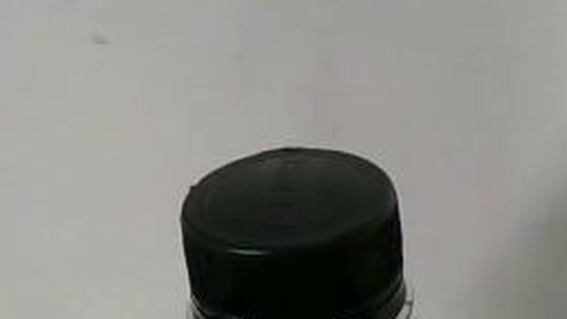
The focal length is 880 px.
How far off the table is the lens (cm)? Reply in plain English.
The lens's height over the table is 19.9 centimeters.
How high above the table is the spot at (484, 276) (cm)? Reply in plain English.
The spot at (484, 276) is 0.0 centimeters above the table.
